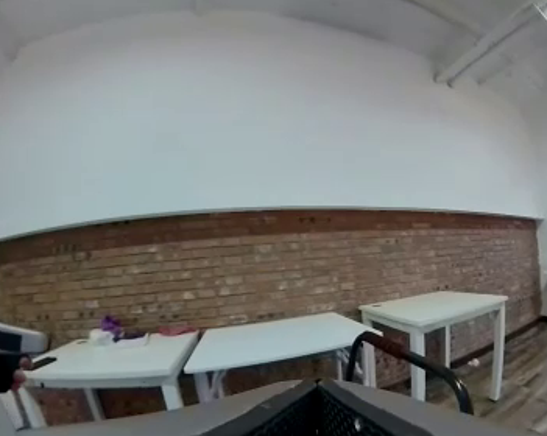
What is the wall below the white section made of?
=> Brick
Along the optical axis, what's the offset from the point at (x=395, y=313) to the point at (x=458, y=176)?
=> Measured from the camera, the point at (x=458, y=176) sits behind the point at (x=395, y=313) by 0.55m.
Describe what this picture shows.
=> A wide-angle view of a room with white tables along a wall that is brick below and white above, with a grey surface and a curved black bar in the foreground.
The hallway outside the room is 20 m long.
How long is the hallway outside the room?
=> The hallway outside the room is 20 m long.
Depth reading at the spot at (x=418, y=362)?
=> The spot at (x=418, y=362) appears at a camera distance of 0.40m.
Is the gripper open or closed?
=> It isn't clear from this photo whether the gripper is open or closed.
